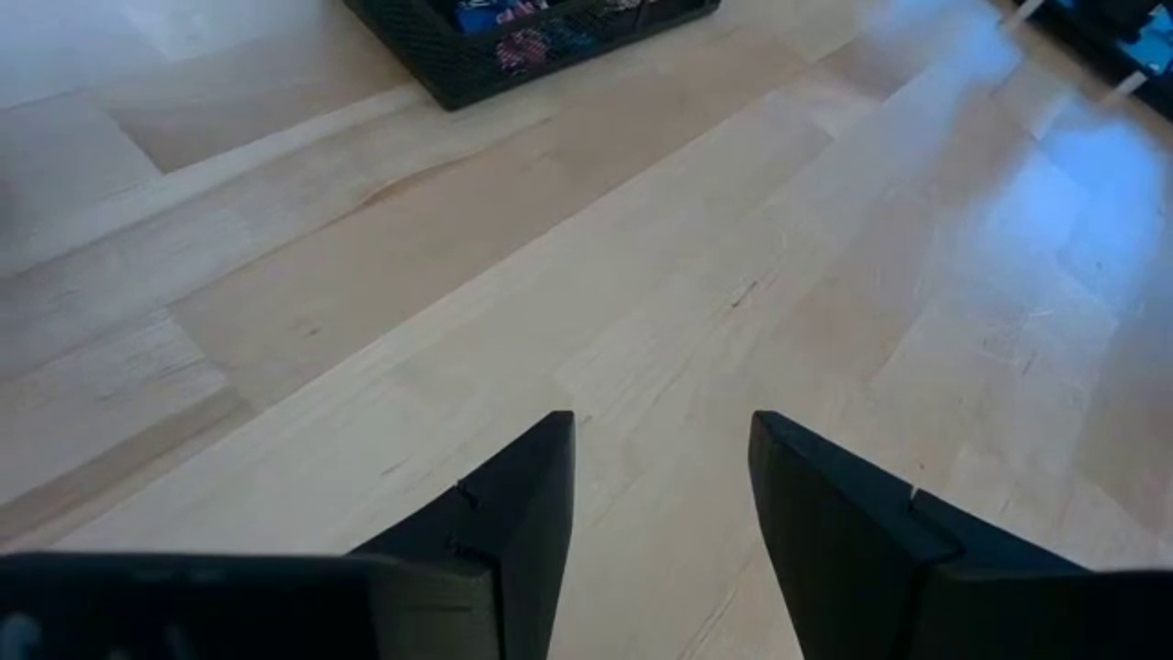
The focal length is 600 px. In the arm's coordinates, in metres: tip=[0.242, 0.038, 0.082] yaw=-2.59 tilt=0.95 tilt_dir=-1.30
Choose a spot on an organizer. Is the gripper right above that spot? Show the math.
Organizer: at (466, 65)
Where the gripper would land: (521, 545)
Error right in the picture ≈ -0.042 m
Error up in the picture ≈ 0.186 m
Picture right, in the arm's axes = (cos(yaw), sin(yaw)) = (cos(-2.59), sin(-2.59)) = (-0.852, -0.524)
Picture up, in the arm's axes = (-sin(yaw), cos(yaw)) = (0.524, -0.852)
Move = error right * picture right + error up * picture up = -0.042 * (-0.852, -0.524) + 0.186 * (0.524, -0.852) = (0.133, -0.136) m
Goal = tip + move = (0.242, 0.038) + (0.133, -0.136) = (0.375, -0.098) m
Distance to move = sqrt(0.133^2 + (-0.136)^2) = 0.190 m
Lined up (within 0.02 m)? 0.190 >= 0.02, so no
